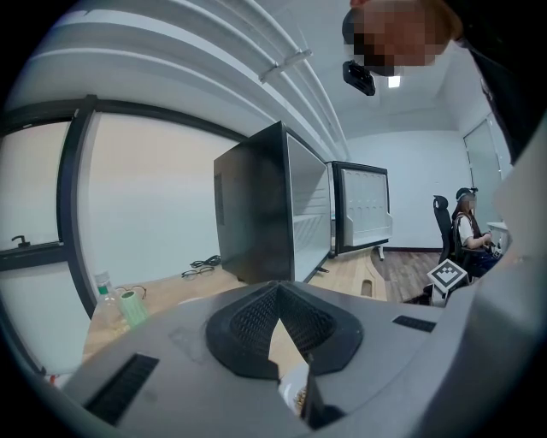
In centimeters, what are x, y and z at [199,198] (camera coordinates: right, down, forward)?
(-56.8, -14.6, 88.1)

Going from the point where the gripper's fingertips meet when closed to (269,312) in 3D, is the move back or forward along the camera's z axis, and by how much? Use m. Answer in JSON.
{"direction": "back", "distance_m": 0.021}

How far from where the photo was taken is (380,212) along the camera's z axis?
633mm

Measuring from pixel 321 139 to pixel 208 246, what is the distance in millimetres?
2042

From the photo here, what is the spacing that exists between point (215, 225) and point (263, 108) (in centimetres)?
114.3

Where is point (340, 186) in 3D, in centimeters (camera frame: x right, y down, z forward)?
(31.0, -15.0, 56.9)

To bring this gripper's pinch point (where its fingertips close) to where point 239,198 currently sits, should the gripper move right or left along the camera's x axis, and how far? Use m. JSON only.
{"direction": "left", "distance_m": 0.118}

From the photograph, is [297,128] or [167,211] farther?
[297,128]

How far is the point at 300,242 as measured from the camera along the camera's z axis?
0.705 metres

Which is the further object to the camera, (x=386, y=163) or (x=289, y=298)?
(x=386, y=163)

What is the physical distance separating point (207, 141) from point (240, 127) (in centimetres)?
33.8

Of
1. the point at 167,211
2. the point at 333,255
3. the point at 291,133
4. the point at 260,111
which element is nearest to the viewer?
the point at 291,133

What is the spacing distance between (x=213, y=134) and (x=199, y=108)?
269mm

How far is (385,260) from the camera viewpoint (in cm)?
190.8

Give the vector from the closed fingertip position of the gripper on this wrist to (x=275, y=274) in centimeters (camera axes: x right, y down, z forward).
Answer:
(-0.8, 9.7, 22.1)

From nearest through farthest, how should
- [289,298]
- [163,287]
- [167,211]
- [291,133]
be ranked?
[289,298]
[291,133]
[163,287]
[167,211]

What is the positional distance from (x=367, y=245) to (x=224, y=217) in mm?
704

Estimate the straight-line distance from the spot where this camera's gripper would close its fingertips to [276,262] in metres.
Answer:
0.224

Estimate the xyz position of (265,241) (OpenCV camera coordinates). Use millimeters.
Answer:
(-27, 62, 340)

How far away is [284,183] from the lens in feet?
0.949

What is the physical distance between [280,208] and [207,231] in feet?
2.727

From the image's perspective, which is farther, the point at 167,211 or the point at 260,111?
the point at 260,111

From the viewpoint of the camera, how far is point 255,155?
33.0cm

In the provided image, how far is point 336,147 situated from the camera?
2.016 meters

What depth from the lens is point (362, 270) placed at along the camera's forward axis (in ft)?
1.478

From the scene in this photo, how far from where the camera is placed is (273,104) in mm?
1002

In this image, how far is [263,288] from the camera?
95 mm
